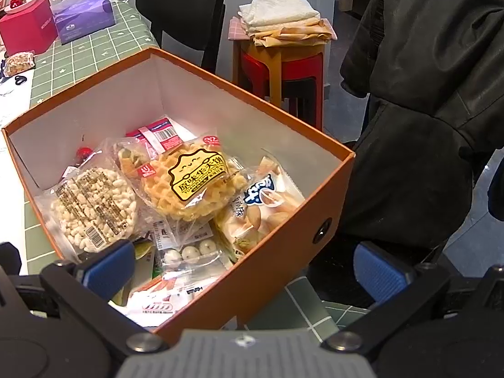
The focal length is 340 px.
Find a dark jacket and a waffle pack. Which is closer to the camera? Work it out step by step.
Dark jacket: pixel (456, 111), depth ≈ 47.9 cm
Waffle pack: pixel (197, 183), depth ≈ 28.3 cm
Comparison: 28.3 < 47.9
Closer to the camera: waffle pack
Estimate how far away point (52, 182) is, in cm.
38.8
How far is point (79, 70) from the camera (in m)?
0.620
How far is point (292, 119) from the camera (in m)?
0.287
